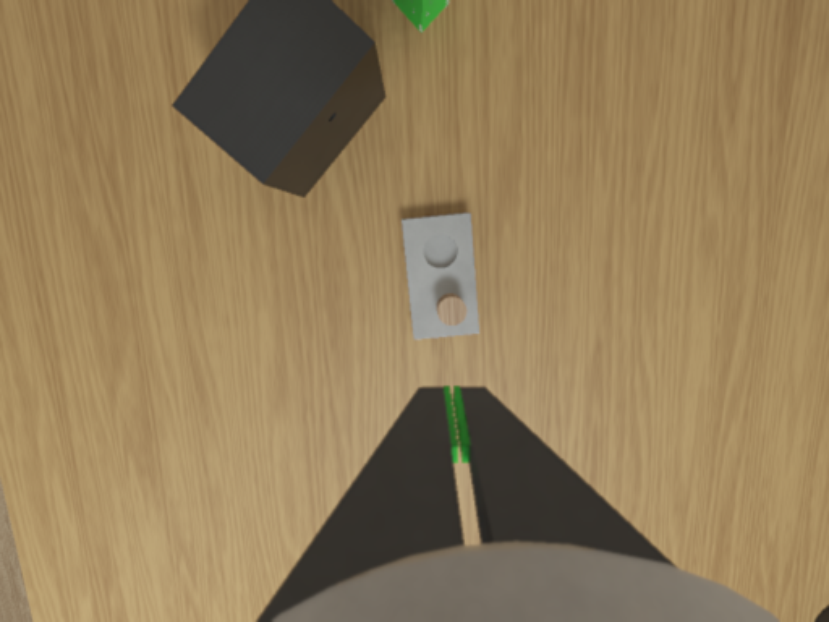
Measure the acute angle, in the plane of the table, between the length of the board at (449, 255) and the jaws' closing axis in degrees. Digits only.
85
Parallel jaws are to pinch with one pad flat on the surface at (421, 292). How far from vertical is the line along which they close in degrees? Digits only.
0
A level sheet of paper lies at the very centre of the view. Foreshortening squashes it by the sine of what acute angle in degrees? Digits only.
80
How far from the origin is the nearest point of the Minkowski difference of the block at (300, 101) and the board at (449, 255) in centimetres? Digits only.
7
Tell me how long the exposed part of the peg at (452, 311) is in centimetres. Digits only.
2
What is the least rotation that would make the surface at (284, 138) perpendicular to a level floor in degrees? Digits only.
89
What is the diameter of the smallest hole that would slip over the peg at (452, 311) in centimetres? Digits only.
2
